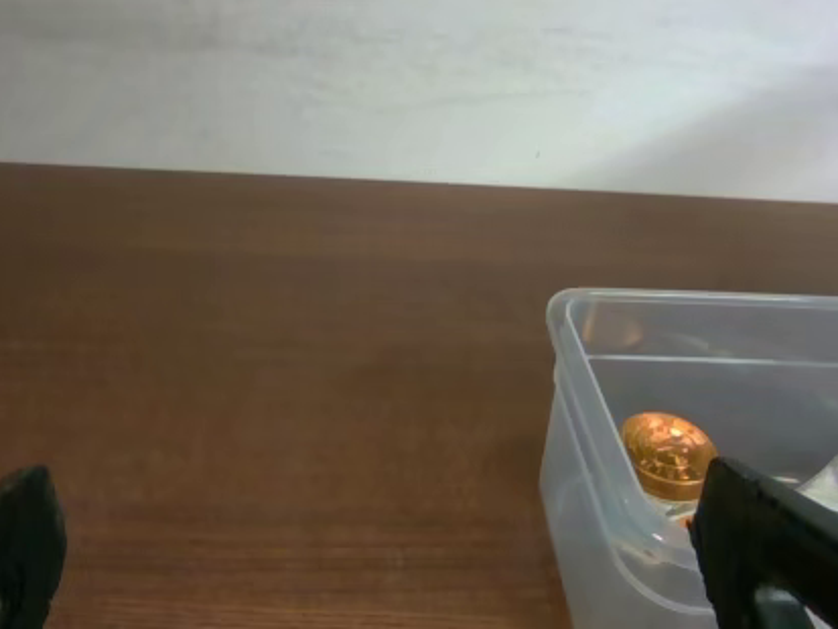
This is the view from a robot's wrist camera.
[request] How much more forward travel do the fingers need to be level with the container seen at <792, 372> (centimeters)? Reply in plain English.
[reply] In the gripper's forward direction, the gap from the tips to the container seen at <792, 372> measures 16.8 cm.
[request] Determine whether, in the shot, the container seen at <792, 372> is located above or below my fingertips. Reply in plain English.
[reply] The container seen at <792, 372> appears above the fingertips in the shot.
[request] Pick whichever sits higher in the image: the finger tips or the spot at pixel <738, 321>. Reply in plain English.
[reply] The spot at pixel <738, 321> is higher in the image.
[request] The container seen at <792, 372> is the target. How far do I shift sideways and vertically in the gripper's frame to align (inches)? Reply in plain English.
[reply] The alignment correction needed for the container seen at <792, 372> in the tool frame is 7.1 in right and 3.8 in down.
